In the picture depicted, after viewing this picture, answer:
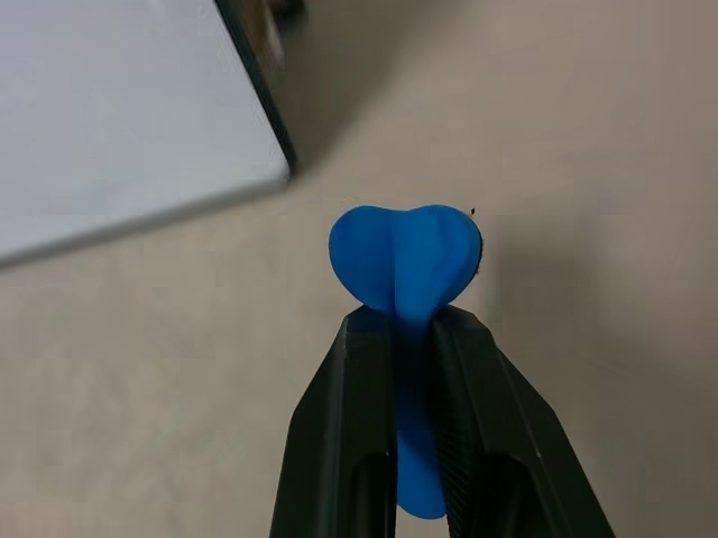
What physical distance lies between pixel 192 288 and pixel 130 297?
0.100ft

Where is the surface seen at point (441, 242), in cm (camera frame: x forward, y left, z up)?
(8.6, -1.7, 0.5)

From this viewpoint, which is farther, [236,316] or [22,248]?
[22,248]

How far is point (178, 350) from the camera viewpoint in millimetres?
180

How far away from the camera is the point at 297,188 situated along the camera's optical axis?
0.192 metres

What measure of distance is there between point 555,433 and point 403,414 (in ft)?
0.102

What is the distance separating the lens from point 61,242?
211 mm

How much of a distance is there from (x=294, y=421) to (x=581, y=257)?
12.4cm

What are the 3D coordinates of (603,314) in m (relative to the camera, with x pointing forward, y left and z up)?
(0.142, -0.081, -0.015)

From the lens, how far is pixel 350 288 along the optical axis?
3.54 inches

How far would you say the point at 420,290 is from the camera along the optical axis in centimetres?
8.6

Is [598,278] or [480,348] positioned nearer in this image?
[480,348]

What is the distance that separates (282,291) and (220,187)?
57 millimetres

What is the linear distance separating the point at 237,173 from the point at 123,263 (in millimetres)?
68

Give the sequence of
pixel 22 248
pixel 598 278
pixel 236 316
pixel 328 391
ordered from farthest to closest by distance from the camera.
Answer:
1. pixel 22 248
2. pixel 236 316
3. pixel 598 278
4. pixel 328 391

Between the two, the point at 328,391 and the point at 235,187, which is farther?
the point at 235,187

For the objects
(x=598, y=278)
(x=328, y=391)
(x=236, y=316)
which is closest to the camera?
(x=328, y=391)

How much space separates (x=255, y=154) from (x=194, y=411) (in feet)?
0.346

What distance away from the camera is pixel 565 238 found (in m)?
0.154

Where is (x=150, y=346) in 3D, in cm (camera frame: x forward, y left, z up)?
(18.3, 8.4, -3.3)

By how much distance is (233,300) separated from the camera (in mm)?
182

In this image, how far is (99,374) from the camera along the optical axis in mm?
184

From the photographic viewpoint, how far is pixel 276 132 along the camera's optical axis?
0.178 metres
